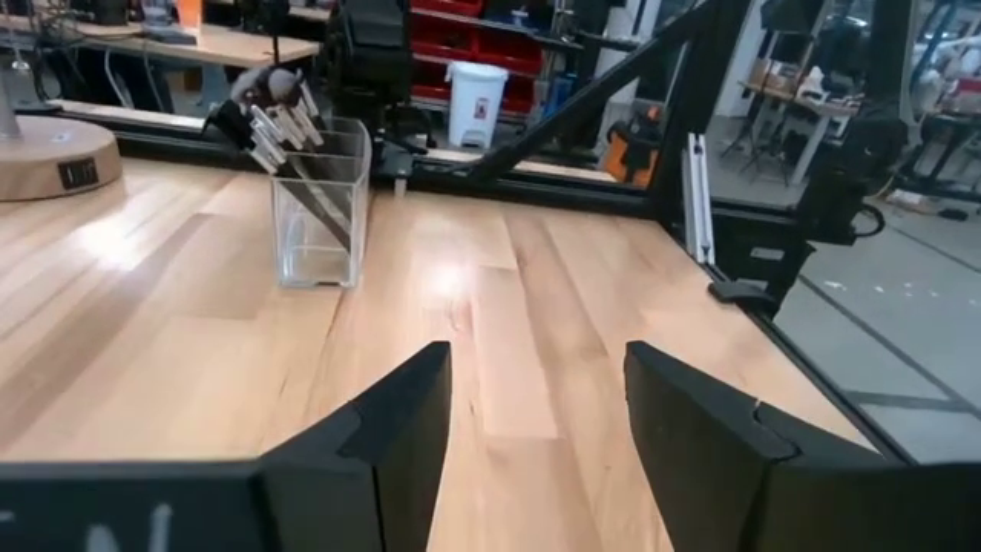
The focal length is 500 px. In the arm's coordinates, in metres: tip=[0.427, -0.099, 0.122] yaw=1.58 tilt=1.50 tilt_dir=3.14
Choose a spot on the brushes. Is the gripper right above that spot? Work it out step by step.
Brushes: at (276, 132)
Where the gripper would land: below the image
Gap right in the image ≈ -0.145 m
Gap up in the image ≈ 0.218 m
Image right, in the arm's axes = (cos(yaw), sin(yaw)) = (cos(1.58), sin(1.58)) = (-0.009, 1.000)
Image up, in the arm's axes = (-sin(yaw), cos(yaw)) = (-1.000, -0.009)
Move = gap right × image right + gap up × image up = -0.145 × (-0.009, 1.000) + 0.218 × (-1.000, -0.009) = (-0.217, -0.147) m
New position = tip + move = (0.427, -0.099) + (-0.217, -0.147) = (0.210, -0.246) m
Distance to move = √((-0.217)² + (-0.147)²) = 0.262 m
Lined up (within 0.02 m)? 0.262 ≥ 0.02, so no
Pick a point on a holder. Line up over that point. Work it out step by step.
Holder: at (321, 207)
Where the gripper would land: below the image
Gap right in the image ≈ -0.122 m
Gap up in the image ≈ 0.238 m
Image right, in the arm's axes = (cos(yaw), sin(yaw)) = (cos(1.58), sin(1.58)) = (-0.009, 1.000)
Image up, in the arm's axes = (-sin(yaw), cos(yaw)) = (-1.000, -0.009)
Move = gap right × image right + gap up × image up = -0.122 × (-0.009, 1.000) + 0.238 × (-1.000, -0.009) = (-0.237, -0.124) m
New position = tip + move = (0.427, -0.099) + (-0.237, -0.124) = (0.190, -0.223) m
Distance to move = √((-0.237)² + (-0.124)²) = 0.267 m
Lined up already (within 0.02 m)? 0.267 ≥ 0.02, so no
